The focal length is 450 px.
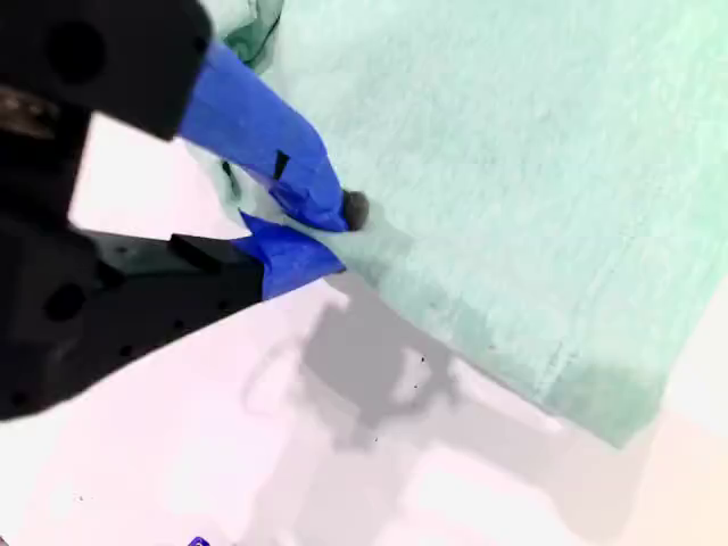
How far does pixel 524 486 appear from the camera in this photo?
10.7 centimetres

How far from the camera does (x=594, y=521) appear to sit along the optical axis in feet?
0.316

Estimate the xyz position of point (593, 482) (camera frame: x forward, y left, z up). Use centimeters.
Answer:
(9.7, -4.9, -4.5)

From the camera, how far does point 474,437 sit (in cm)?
11.5

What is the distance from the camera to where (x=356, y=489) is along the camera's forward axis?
13.8 cm

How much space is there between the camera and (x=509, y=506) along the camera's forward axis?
10.9 cm

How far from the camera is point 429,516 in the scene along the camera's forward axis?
0.401 feet

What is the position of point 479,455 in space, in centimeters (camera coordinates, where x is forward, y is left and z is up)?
(11.5, -2.9, -4.5)

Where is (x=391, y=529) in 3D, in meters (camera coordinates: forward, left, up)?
(0.130, -0.007, -0.073)

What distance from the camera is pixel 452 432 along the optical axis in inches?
4.69

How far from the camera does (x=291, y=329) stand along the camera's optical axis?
0.519 ft

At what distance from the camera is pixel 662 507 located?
0.089 meters
